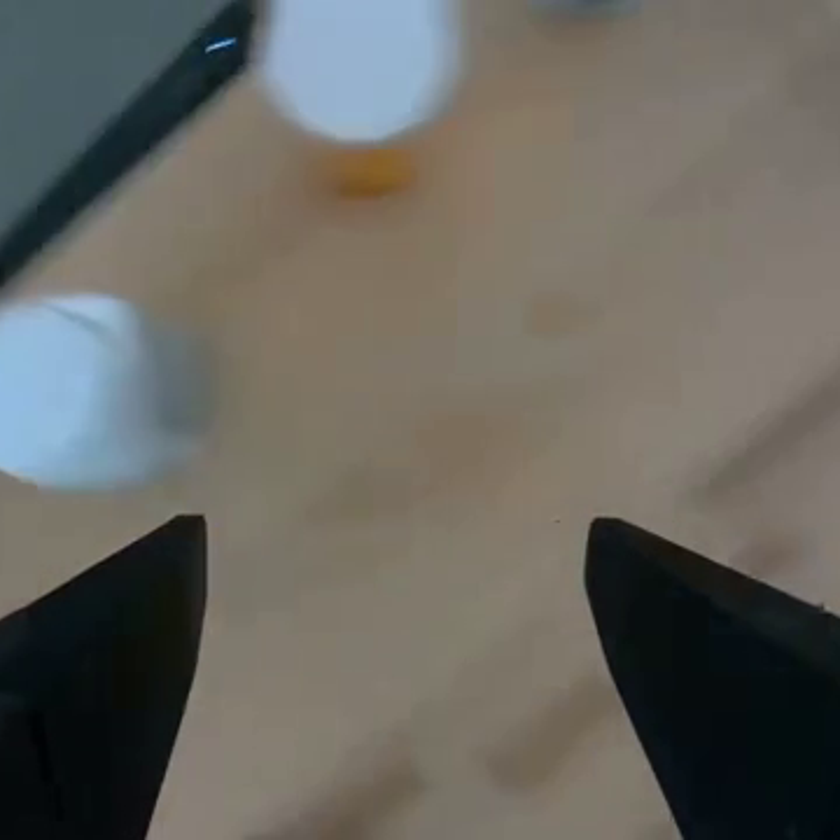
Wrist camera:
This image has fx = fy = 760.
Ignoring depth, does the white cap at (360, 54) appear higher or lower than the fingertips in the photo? Higher.
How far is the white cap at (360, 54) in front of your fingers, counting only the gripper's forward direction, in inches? ~3.8 in.
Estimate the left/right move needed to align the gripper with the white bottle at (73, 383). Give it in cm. Left: 7.0 cm.
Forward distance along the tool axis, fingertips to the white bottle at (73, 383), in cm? ~6.4 cm.
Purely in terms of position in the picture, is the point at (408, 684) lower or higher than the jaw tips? Lower.
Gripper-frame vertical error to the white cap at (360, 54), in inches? Up: 3.0 in.
